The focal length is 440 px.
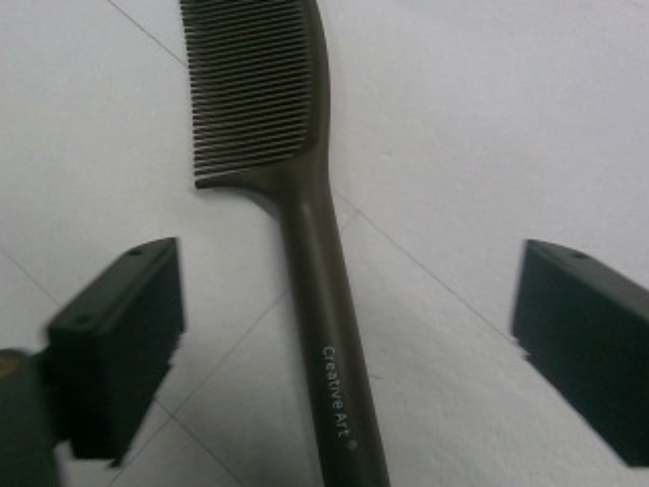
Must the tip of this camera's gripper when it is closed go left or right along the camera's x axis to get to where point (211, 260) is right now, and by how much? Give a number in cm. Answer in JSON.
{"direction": "left", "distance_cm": 4.3}

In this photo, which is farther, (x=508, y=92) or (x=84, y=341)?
(x=508, y=92)

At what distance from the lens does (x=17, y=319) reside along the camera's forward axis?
0.464ft

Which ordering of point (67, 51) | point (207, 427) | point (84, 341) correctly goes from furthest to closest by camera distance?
point (67, 51), point (207, 427), point (84, 341)

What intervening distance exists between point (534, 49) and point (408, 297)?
111mm

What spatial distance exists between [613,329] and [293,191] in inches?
3.99

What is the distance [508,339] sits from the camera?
15.2 centimetres

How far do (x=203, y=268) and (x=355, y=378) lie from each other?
0.062 m

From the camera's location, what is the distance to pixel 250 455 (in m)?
0.139

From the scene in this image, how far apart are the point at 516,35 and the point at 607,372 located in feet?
0.489

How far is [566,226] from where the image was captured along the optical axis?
16.2cm

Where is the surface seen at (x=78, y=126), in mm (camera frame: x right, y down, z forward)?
(-89, -42, 155)

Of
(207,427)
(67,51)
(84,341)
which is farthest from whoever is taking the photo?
(67,51)

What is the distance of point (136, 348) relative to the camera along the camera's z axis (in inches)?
2.91

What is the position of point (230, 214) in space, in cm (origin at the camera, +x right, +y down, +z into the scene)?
(-3.3, -1.0, 15.3)

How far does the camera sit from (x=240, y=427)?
141 mm

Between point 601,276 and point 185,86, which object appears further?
point 185,86

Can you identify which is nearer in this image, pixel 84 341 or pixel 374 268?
pixel 84 341

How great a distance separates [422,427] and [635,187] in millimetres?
118

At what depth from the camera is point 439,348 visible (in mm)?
150

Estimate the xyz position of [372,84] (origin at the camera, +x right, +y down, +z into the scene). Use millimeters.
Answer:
(18, -60, 167)

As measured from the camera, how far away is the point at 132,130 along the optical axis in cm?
15.6

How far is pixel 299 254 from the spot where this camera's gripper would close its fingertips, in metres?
0.034

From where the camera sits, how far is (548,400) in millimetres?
149

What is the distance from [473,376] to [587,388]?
74 mm

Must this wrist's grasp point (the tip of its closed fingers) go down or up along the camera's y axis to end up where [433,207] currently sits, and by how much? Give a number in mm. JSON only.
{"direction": "up", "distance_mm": 19}

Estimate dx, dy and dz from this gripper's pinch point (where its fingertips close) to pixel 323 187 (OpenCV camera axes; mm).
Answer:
(-5, -26, 39)
